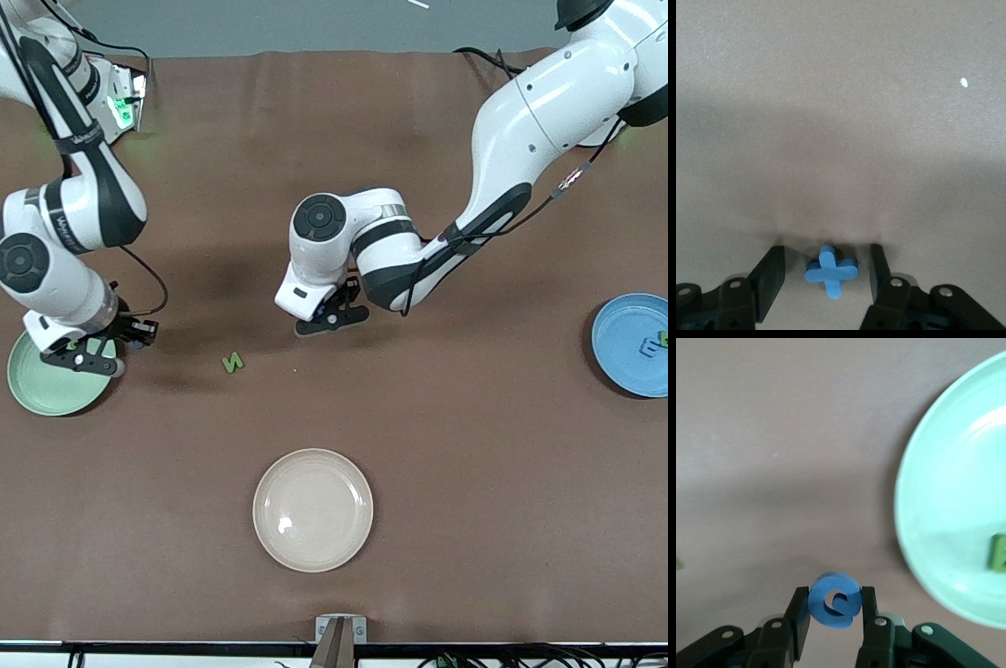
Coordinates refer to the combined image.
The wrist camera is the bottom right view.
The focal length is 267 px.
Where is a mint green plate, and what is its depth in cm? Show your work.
Position in the image: (974, 441)
Opposite edges: (982, 362), (982, 624)
Apparent size = 624 − 362 = 262 px
Real size ≈ 18.2 cm
Distance = focal length × real size / apparent size = 267 × 18.2 / 262 = 18.5 cm
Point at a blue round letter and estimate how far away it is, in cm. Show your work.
Position in the image: (835, 601)
Opposite edges: (819, 623), (850, 576)
Apparent size = √((850 − 819)² + (623 − 576)²) = 56 px
Real size ≈ 3.2 cm
Distance = focal length × real size / apparent size = 267 × 3.2 / 56 = 15.3 cm
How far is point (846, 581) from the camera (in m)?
0.148
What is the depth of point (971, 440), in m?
0.194
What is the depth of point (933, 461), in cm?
19.6
